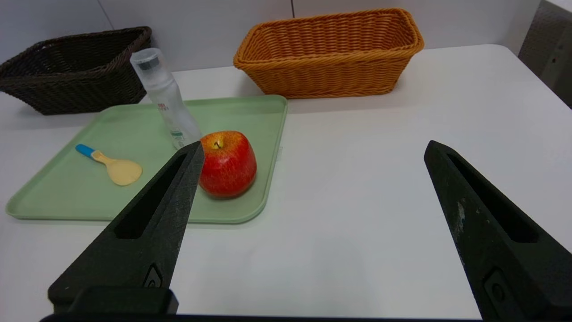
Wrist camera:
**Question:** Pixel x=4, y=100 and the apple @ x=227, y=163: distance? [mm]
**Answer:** 741 mm.

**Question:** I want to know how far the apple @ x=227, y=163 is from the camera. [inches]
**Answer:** 12.5 in.

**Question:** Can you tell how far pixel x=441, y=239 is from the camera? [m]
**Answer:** 0.287 m.

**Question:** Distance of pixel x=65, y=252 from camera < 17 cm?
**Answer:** No.

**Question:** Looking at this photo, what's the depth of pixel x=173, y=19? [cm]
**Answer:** 60.9 cm.

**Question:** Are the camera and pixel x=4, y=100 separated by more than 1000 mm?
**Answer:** No.

